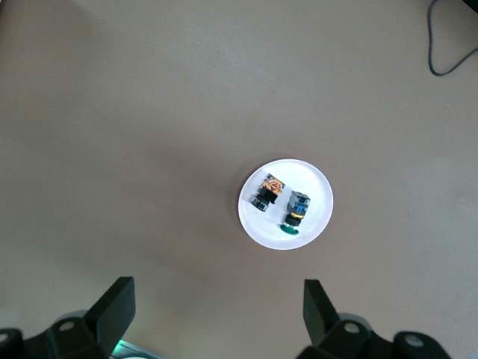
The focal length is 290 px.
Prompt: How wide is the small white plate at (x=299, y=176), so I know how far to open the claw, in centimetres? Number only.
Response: 18.8

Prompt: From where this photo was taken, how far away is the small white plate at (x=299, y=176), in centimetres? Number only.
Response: 56.3

